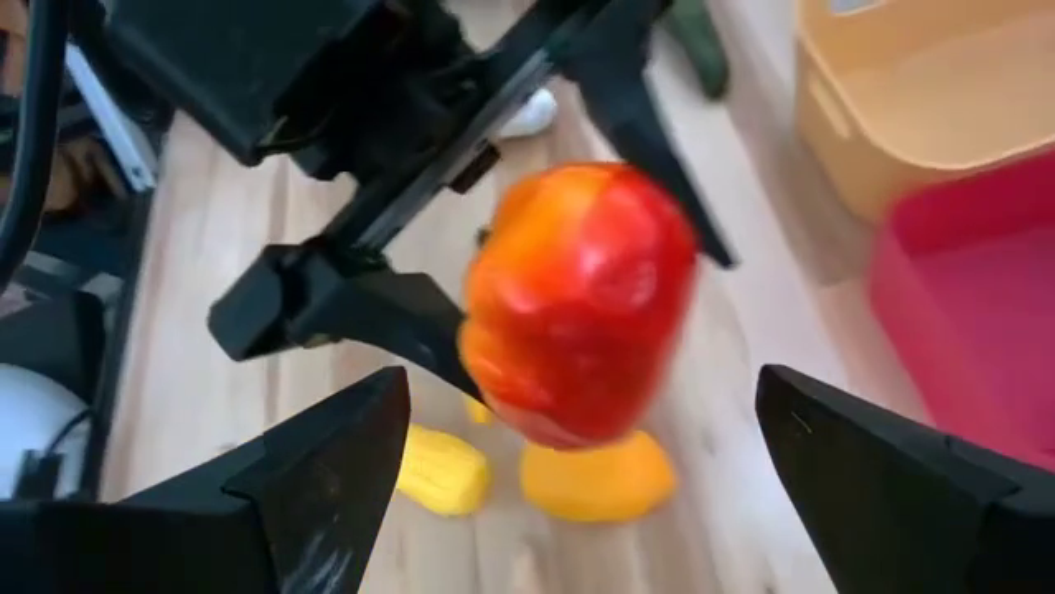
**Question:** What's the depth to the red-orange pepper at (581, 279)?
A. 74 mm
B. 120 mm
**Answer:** B

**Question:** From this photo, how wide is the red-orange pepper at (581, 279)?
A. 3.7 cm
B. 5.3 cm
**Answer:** B

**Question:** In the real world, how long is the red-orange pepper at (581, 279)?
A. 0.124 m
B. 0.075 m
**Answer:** B

